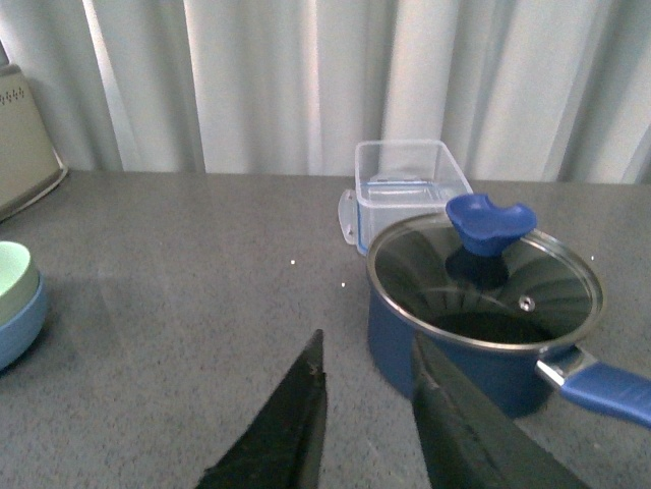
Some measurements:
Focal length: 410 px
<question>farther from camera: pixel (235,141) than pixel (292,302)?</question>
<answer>yep</answer>
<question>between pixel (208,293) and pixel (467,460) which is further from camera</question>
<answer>pixel (208,293)</answer>
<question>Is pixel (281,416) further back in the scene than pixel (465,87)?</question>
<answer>nope</answer>
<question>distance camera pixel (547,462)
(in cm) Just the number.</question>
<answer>6.1</answer>
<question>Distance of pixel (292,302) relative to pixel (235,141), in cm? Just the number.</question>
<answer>37.3</answer>
